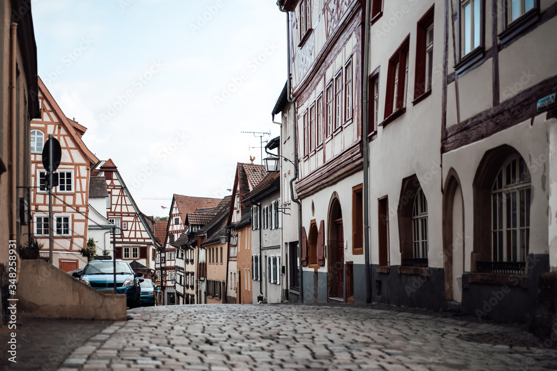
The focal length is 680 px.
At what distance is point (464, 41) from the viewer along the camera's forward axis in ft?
37.3

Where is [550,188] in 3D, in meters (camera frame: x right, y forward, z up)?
(3.30, 8.27, -0.04)

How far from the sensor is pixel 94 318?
10125mm

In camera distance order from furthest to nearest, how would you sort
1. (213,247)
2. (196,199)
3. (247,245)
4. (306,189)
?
(196,199) → (213,247) → (247,245) → (306,189)

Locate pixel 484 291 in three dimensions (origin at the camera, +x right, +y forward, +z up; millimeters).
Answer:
(3089, 10188, -1584)

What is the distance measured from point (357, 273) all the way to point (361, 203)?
1919mm

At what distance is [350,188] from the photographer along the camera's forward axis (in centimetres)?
1941

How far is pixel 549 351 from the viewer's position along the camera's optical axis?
274 inches

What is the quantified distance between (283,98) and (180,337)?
22834mm

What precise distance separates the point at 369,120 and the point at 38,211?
29184 mm

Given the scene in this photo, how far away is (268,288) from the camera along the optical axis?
118ft

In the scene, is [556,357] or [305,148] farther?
[305,148]

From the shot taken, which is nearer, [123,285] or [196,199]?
[123,285]

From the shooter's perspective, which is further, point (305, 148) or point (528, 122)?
point (305, 148)

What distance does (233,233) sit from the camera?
4712 centimetres

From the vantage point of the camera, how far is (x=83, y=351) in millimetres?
6738

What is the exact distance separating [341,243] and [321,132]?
167 inches

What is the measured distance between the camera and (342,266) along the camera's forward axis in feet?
69.1

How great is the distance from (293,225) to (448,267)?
17161mm

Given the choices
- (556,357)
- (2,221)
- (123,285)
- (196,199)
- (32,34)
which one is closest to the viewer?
(556,357)

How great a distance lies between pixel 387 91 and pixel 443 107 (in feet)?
12.6

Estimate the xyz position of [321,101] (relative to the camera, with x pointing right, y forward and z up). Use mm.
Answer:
(1464, 23375, 2889)

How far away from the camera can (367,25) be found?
17812 mm
